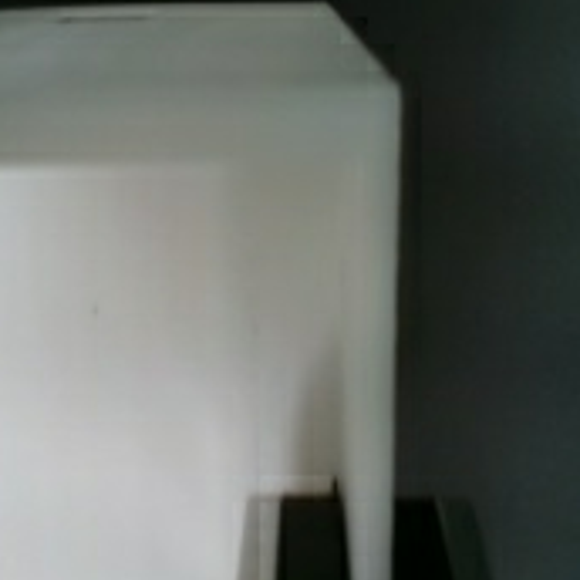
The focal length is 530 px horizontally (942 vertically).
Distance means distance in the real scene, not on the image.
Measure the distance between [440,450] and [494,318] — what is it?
33 millimetres

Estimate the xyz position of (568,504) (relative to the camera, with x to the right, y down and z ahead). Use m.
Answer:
(0.103, 0.045, 0.195)

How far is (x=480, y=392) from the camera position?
0.616 feet

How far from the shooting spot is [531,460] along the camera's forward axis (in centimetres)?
19.2

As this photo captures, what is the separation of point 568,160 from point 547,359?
0.132 feet

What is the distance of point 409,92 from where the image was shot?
0.169 meters

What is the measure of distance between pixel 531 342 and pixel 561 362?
1.2 centimetres

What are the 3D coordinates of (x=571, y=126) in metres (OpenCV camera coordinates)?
(0.093, -0.030, 0.171)

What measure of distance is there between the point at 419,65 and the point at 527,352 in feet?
0.229

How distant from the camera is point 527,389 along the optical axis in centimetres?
18.7

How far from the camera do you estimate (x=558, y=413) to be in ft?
0.619

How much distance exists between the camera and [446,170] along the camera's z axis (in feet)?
0.570

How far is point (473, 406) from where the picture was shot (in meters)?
0.189

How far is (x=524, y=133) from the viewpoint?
17.2 cm

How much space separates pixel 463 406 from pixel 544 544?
46 mm

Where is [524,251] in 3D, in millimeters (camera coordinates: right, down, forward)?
(80, -7, 178)

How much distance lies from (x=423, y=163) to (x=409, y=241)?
0.051 ft

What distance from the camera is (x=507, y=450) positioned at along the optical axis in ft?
0.629
